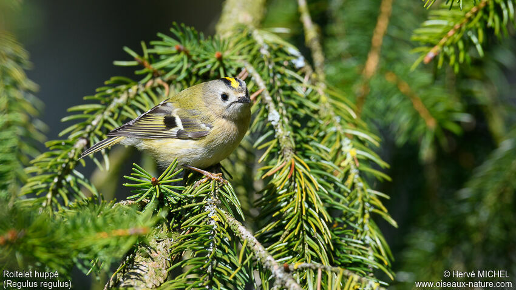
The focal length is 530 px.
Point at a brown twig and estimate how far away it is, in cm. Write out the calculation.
Position in the image: (412, 98)
Endpoints: (388, 71), (434, 127)
Size in the image = √((434 − 388)² + (127 − 71)²) = 72 px
True size ≈ 3.6 cm
Distance = focal length × true size ÷ size in the image = 530 × 3.6 ÷ 72 = 26.5 cm
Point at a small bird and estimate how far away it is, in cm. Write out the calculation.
Position in the image: (189, 127)
Endpoints: (79, 158), (250, 108)
Size in the image = √((250 − 79)² + (158 − 108)²) = 178 px
True size ≈ 8.9 cm
Distance = focal length × true size ÷ size in the image = 530 × 8.9 ÷ 178 = 26.5 cm
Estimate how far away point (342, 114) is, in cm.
23.3
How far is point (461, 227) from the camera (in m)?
0.263
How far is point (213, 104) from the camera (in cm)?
27.1
